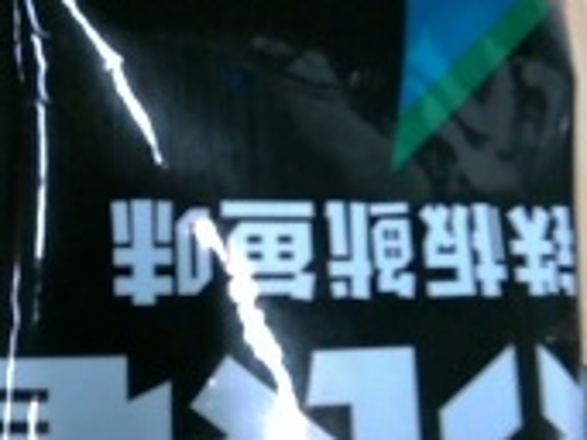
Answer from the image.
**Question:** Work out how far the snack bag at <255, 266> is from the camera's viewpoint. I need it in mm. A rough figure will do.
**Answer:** 62 mm.

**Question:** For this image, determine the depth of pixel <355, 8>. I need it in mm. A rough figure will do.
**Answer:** 67 mm.

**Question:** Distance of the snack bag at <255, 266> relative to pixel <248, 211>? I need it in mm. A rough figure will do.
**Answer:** 5 mm.

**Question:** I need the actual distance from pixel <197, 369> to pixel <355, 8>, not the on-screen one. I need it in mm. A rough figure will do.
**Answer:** 33 mm.

